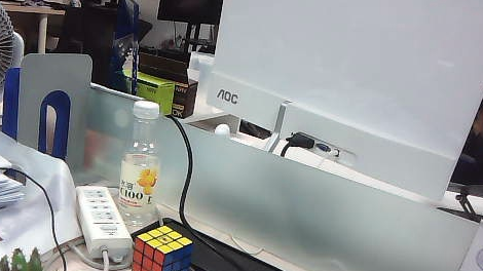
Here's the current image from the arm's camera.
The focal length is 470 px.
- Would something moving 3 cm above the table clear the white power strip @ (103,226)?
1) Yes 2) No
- 2
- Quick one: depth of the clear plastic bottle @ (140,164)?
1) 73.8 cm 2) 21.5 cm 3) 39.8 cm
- 1
